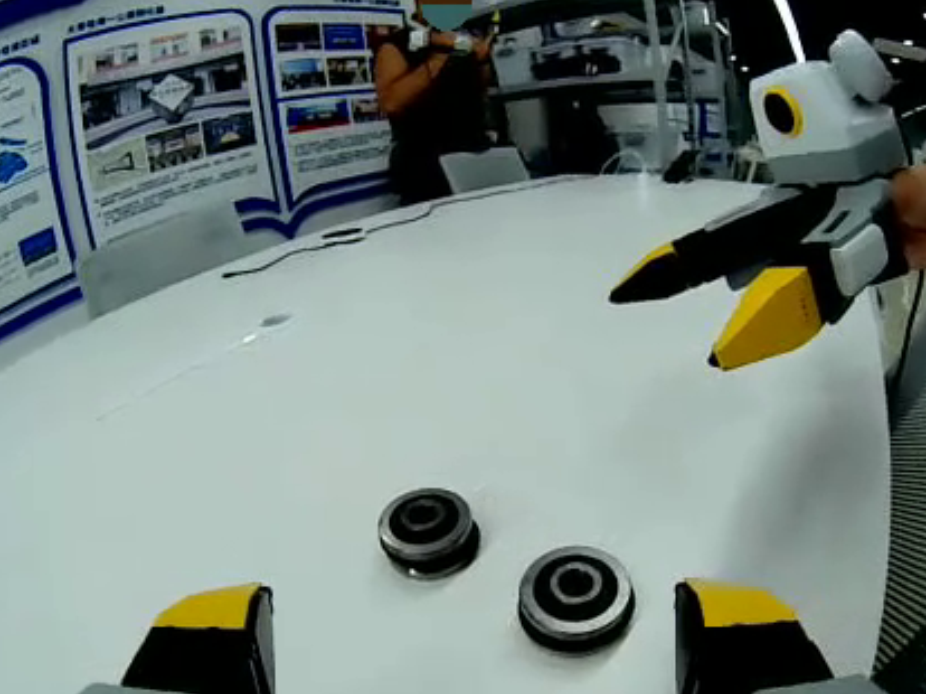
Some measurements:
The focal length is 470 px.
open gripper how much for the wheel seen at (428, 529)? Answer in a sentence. A gripper closing on the wheel seen at (428, 529) needs an opening of about 41 millimeters.
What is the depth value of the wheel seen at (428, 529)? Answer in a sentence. The estimated depth of the wheel seen at (428, 529) from the camera is 192 millimeters.
